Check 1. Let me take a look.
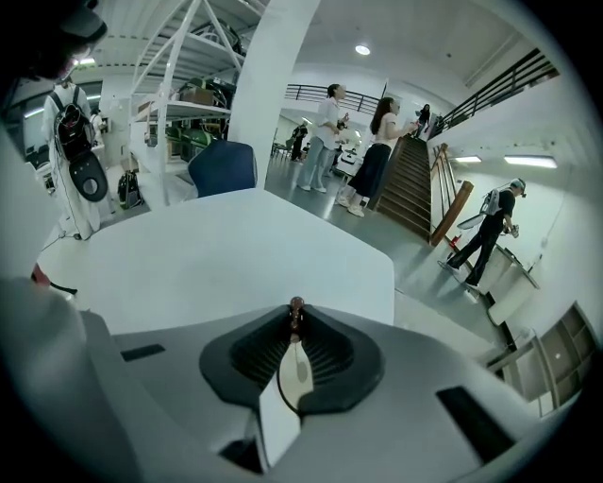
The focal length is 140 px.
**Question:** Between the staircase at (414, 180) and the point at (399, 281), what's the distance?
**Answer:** about 3.2 metres

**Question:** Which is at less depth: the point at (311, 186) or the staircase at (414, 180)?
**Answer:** the point at (311, 186)

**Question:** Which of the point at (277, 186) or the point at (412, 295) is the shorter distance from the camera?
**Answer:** the point at (412, 295)

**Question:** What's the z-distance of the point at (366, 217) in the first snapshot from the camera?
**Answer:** about 2.1 metres

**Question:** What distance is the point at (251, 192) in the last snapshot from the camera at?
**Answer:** about 0.6 metres

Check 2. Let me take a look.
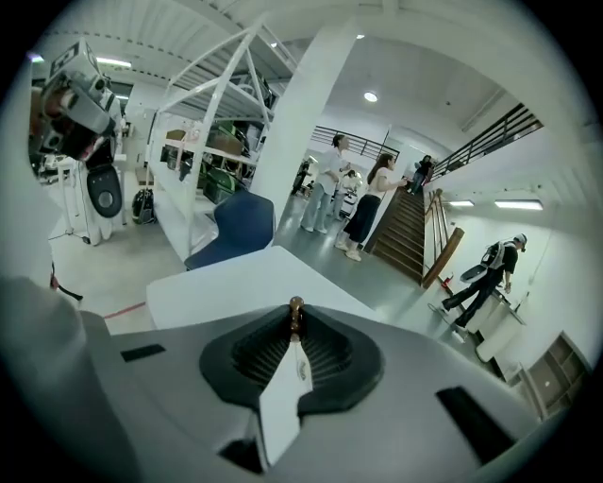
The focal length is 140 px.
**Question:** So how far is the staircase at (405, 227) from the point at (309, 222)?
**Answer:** about 2.6 metres

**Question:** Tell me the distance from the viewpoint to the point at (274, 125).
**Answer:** about 0.9 metres

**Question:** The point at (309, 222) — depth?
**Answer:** about 2.4 metres

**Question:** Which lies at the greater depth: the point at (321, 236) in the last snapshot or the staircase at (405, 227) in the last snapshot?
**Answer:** the staircase at (405, 227) in the last snapshot

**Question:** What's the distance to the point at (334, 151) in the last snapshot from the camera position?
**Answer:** about 1.9 metres

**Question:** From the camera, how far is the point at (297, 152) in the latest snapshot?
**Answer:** about 1.0 metres

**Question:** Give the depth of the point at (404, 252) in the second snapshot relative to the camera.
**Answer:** about 2.7 metres

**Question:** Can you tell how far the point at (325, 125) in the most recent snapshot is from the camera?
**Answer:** about 5.4 metres

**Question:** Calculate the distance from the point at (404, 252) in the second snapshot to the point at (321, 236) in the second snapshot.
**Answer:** about 1.9 metres

